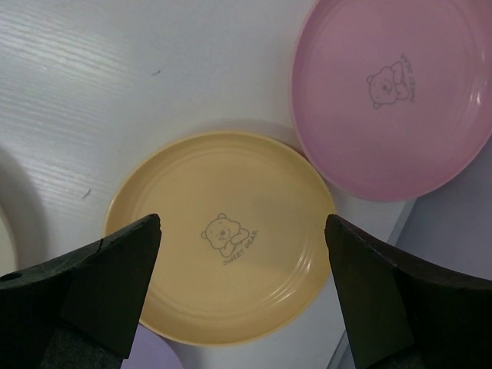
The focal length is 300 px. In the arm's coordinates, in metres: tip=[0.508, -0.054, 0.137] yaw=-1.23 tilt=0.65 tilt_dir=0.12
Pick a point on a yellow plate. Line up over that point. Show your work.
Yellow plate: pixel (243, 205)
Going straight down, the gripper lands at: (225, 172)
Gap right in the picture ≈ 0.015 m
Gap up in the picture ≈ -0.031 m
Picture right, in the arm's axes = (cos(yaw), sin(yaw)) = (cos(-1.23), sin(-1.23)) = (0.334, -0.942)
Picture up, in the arm's axes = (-sin(yaw), cos(yaw)) = (0.942, 0.334)
Move = gap right × picture right + gap up × picture up = 0.015 × (0.334, -0.942) + (-0.031) × (0.942, 0.334) = (-0.024, -0.024) m
New position = tip + move = (0.508, -0.054) + (-0.024, -0.024) = (0.484, -0.078) m
Length of the move = √((-0.024)² + (-0.024)²) = 0.034 m
Lined up already (within 0.02 m)? 0.034 ≥ 0.02, so no
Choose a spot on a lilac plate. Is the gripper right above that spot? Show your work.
Lilac plate: pixel (151, 353)
Going straight down, the gripper lands at: (225, 172)
Gap right in the picture ≈ -0.077 m
Gap up in the picture ≈ -0.178 m
Picture right, in the arm's axes = (cos(yaw), sin(yaw)) = (cos(-1.23), sin(-1.23)) = (0.334, -0.942)
Picture up, in the arm's axes = (-sin(yaw), cos(yaw)) = (0.942, 0.334)
Move = gap right × picture right + gap up × picture up = -0.077 × (0.334, -0.942) + (-0.178) × (0.942, 0.334) = (-0.193, 0.013) m
New position = tip + move = (0.508, -0.054) + (-0.193, 0.013) = (0.315, -0.041) m
Length of the move = √((-0.193)² + 0.013²) = 0.193 m
Lined up (within 0.02 m)? 0.193 ≥ 0.02, so no
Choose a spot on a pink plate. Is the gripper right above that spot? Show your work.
Pink plate: pixel (392, 74)
Going straight down, the gripper lands at: (225, 172)
Gap right in the picture ≈ 0.148 m
Gap up in the picture ≈ 0.082 m
Picture right, in the arm's axes = (cos(yaw), sin(yaw)) = (cos(-1.23), sin(-1.23)) = (0.334, -0.942)
Picture up, in the arm's axes = (-sin(yaw), cos(yaw)) = (0.942, 0.334)
Move = gap right × picture right + gap up × picture up = 0.148 × (0.334, -0.942) + 0.082 × (0.942, 0.334) = (0.127, -0.112) m
New position = tip + move = (0.508, -0.054) + (0.127, -0.112) = (0.635, -0.166) m
Length of the move = √(0.127² + (-0.112)²) = 0.169 m
Lined up (within 0.02 m)? 0.169 ≥ 0.02, so no
